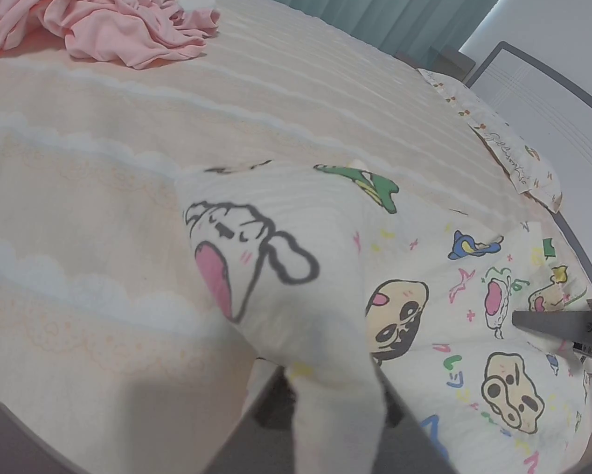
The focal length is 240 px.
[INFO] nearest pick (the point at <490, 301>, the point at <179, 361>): point at <179, 361>
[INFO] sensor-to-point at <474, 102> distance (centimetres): 65.0
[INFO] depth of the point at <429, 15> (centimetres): 95.2
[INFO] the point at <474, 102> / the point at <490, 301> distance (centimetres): 86.3
